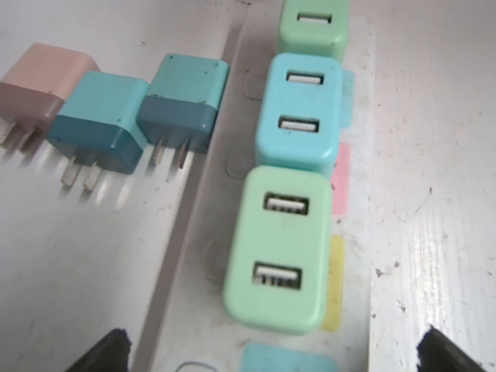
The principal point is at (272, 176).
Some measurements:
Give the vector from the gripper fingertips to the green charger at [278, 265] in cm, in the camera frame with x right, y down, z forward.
(0.2, -2.9, -1.8)
